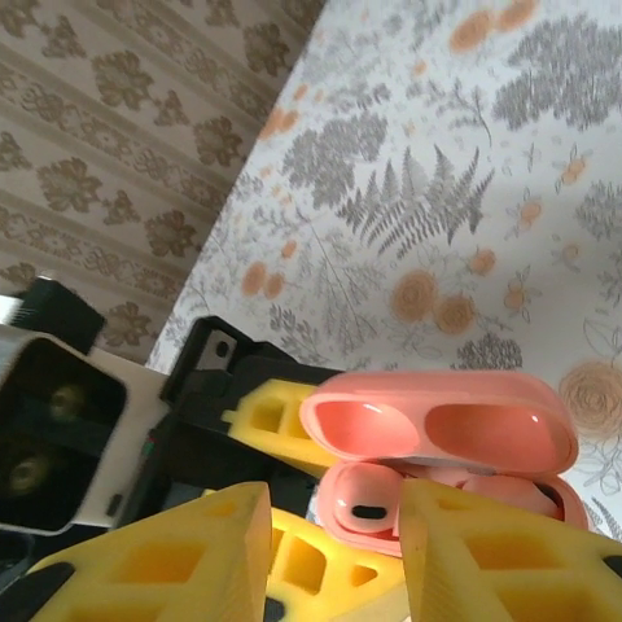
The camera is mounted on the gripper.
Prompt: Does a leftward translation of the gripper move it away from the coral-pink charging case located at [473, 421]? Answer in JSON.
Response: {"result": true}

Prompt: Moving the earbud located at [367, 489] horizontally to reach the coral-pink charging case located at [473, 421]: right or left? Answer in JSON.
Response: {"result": "right"}

